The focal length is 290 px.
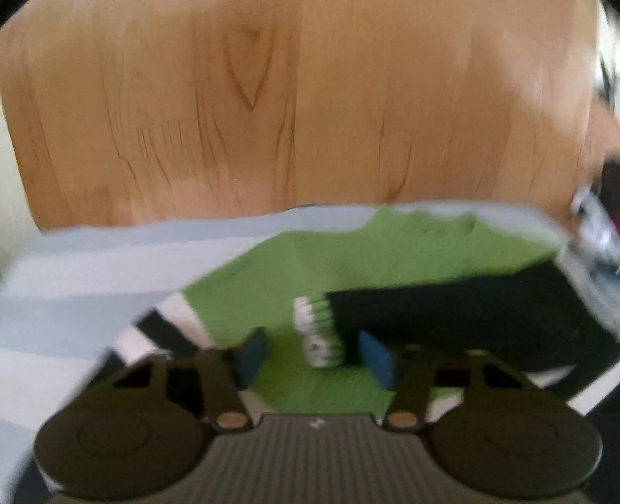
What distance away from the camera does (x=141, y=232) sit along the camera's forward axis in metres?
0.25

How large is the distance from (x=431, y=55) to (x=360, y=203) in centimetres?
17.4

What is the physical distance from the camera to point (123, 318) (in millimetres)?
174

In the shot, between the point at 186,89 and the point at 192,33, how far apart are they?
0.05 m

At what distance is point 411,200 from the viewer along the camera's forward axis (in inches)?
12.32

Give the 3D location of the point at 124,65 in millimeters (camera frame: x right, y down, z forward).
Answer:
(-149, -155, 147)

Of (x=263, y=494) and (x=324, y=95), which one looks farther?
(x=324, y=95)

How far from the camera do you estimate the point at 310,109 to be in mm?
222

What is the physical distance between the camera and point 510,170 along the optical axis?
0.31 m

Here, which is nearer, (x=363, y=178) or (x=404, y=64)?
(x=404, y=64)

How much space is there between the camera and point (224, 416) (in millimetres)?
60

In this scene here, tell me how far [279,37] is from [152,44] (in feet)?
0.33

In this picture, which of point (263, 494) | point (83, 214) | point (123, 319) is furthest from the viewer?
point (83, 214)

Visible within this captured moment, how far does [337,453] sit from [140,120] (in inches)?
10.19

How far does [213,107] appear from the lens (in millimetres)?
200

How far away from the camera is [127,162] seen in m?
0.21

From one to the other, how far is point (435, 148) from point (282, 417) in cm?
29.8

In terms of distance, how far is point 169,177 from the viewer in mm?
238

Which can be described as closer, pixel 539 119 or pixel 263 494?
pixel 263 494

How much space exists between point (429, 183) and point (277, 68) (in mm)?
203

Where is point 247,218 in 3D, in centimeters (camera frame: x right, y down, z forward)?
(-6.8, -4.6, 27.8)

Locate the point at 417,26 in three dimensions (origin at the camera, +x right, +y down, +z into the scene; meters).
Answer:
(0.090, -0.213, 0.183)

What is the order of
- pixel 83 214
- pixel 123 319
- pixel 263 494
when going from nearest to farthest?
pixel 263 494, pixel 123 319, pixel 83 214
